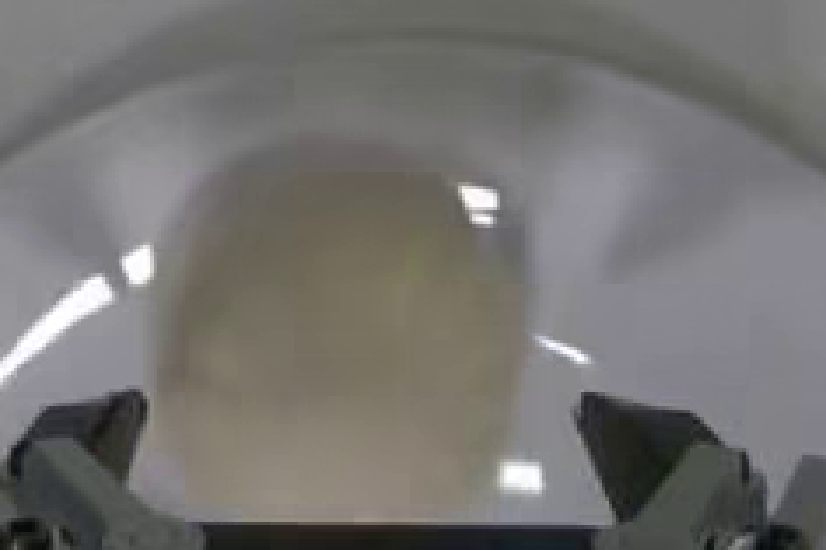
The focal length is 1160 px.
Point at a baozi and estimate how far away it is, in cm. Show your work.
Location: (344, 334)
Endpoints: (148, 327), (530, 327)
Span in pixels = 530 − 148 = 382 px
Actual span ≈ 8.8 cm
Distance from the camera = focal length × actual span ÷ span in pixels = 1160 × 8.8 ÷ 382 = 26.7 cm
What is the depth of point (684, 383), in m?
0.270
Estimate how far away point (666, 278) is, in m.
0.267
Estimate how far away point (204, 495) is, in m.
0.267
